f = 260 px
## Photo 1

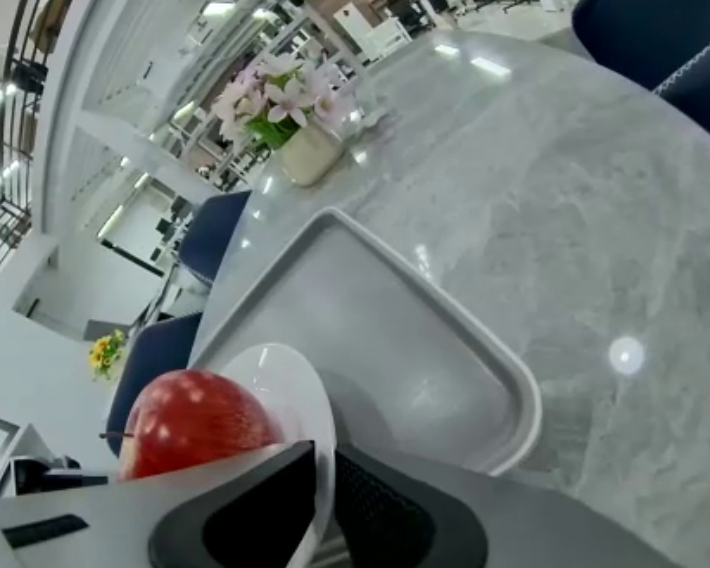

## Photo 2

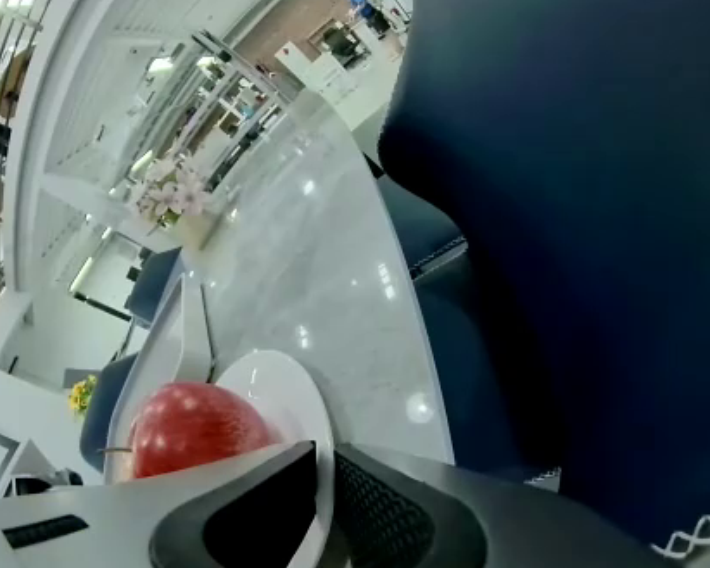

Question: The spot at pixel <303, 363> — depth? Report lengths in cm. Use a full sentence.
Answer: The spot at pixel <303, 363> is at a depth of 15.8 cm.

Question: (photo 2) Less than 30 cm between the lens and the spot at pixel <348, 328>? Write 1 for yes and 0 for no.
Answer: 1

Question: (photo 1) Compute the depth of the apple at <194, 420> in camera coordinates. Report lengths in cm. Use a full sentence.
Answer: The apple at <194, 420> has a depth from the camera of 9.4 cm.

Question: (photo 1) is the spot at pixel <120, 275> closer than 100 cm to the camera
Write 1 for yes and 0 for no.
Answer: 0

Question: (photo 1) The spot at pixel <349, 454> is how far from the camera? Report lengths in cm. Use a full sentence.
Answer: Seen from the camera, the spot at pixel <349, 454> lies at a depth of 8.7 cm.

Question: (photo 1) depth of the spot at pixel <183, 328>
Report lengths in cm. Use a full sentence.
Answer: The estimated depth of the spot at pixel <183, 328> from the camera is 48.7 cm.

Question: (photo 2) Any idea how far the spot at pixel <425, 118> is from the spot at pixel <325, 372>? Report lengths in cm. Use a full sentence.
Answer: A string stretched from the spot at pixel <425, 118> to the spot at pixel <325, 372> would measure 23.7 cm.

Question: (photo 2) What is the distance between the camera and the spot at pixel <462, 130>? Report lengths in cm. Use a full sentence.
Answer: The spot at pixel <462, 130> is at a depth of 19.1 cm.

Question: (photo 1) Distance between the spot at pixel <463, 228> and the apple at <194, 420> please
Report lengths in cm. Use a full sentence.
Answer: The segment joining the spot at pixel <463, 228> and the apple at <194, 420> has a length of 20.2 cm.

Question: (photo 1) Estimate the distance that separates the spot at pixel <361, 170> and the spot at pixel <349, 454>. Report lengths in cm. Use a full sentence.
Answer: The distance separating the spot at pixel <361, 170> and the spot at pixel <349, 454> is roughly 32.3 cm.

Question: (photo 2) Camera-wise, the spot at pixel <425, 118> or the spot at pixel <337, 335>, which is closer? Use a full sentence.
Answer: Measured from the camera, the closer of the spot at pixel <425, 118> and the spot at pixel <337, 335> is the spot at pixel <337, 335>.

